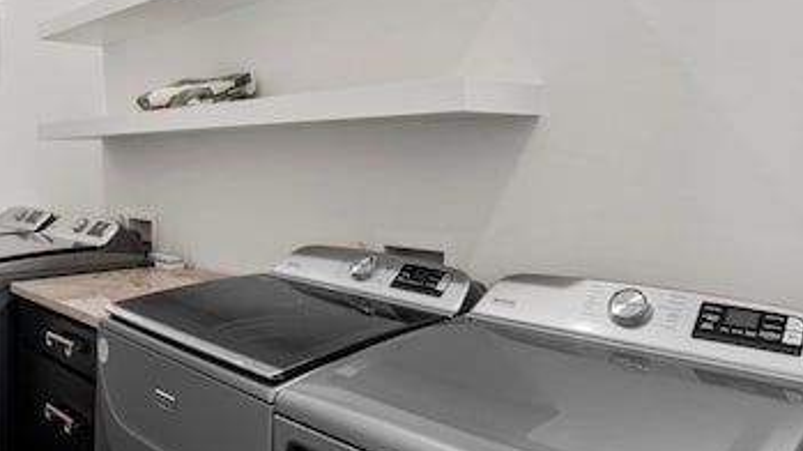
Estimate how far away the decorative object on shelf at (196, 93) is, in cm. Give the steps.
Edges: (137, 98), (257, 83)
Actual span ≈ 39.4 cm
Span in the image = √((257 - 137)² + (98 - 83)²) = 121 px
Focal length ≈ 670 px
Distance = focal length × actual span / span in the image = 670 × 39.4 / 121 = 218.2 cm
